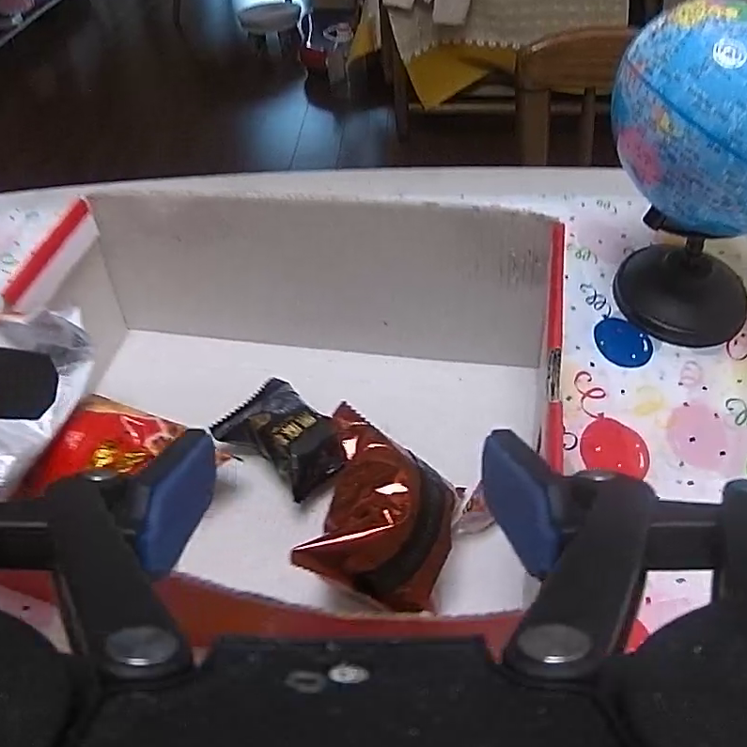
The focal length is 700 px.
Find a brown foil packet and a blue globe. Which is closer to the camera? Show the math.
Brown foil packet: pixel (383, 545), depth ≈ 26.0 cm
Blue globe: pixel (723, 100), depth ≈ 30.2 cm
Depths: 26.0 < 30.2
Closer: brown foil packet
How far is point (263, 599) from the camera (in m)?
0.20
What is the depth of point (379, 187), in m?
0.57
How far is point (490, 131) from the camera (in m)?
2.12
